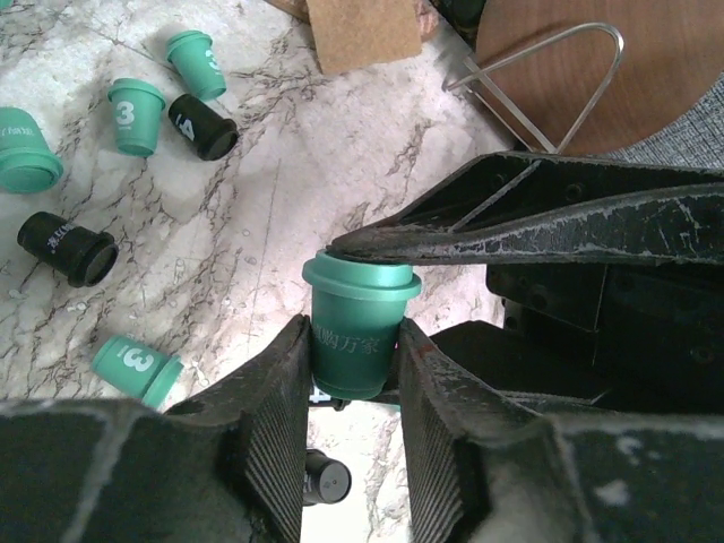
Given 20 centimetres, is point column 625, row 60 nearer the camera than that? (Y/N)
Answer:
N
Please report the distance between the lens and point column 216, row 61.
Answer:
36.0 centimetres
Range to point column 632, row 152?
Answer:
61.9 centimetres
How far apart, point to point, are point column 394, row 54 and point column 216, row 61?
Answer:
16.4 centimetres
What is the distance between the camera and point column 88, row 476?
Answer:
3.4 centimetres
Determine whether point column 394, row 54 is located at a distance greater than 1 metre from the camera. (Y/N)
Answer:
N
